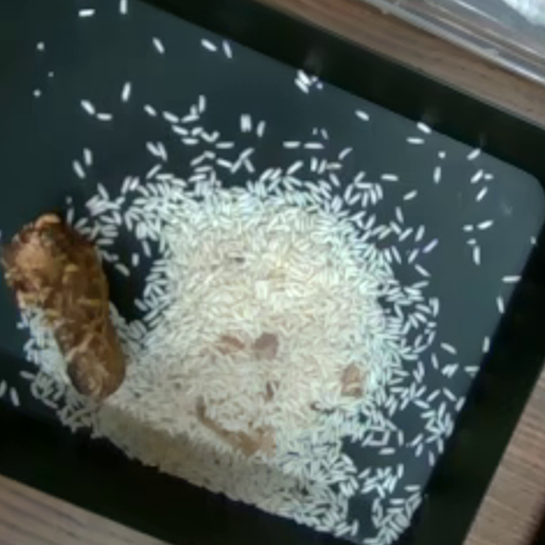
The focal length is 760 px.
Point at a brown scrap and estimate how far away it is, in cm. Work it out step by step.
Location: (49, 256)
Edges: (30, 225), (113, 391)
Size in the image = sqrt((113 - 30)^2 + (391 - 225)^2) = 186 px
Real size ≈ 6.7 cm
Depth = focal length * real size / size in the image = 760 * 6.7 / 186 = 27.4 cm
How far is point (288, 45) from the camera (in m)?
0.281
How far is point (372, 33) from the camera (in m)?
0.290
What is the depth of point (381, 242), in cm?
29.4
